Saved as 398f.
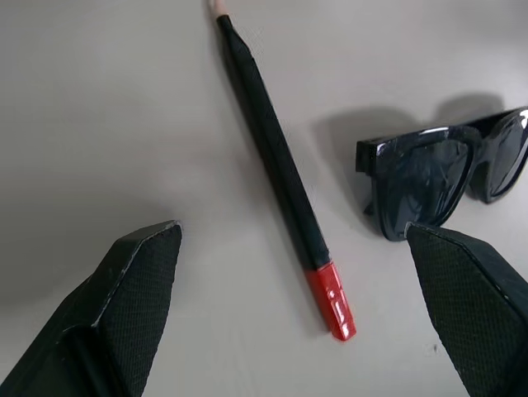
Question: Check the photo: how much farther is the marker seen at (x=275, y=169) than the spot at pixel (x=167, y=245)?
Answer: by 3.8 centimetres

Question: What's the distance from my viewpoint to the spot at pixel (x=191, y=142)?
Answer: Roughly 11.6 centimetres from the viewpoint.

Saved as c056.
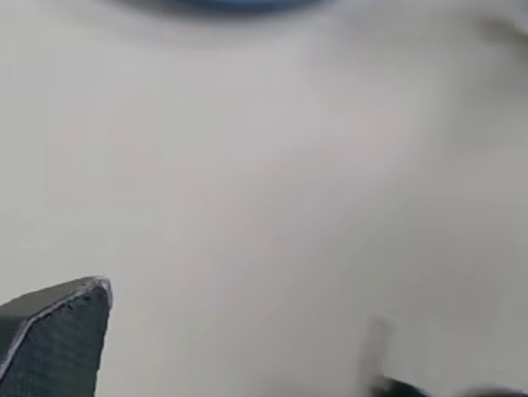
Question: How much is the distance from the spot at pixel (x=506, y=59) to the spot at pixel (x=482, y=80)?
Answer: My estimate is 2.6 centimetres.

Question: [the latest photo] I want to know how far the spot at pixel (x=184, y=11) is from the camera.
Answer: It's about 38.0 centimetres away.

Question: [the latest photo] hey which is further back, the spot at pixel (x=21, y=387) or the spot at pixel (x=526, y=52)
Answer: The spot at pixel (x=526, y=52) is farther.

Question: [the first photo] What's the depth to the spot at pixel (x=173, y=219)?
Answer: Roughly 11.1 centimetres from the viewpoint.

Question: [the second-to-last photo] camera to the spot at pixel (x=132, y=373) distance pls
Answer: Close to 6.7 centimetres.

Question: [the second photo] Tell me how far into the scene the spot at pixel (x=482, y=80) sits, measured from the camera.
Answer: Its depth is about 35.2 centimetres.

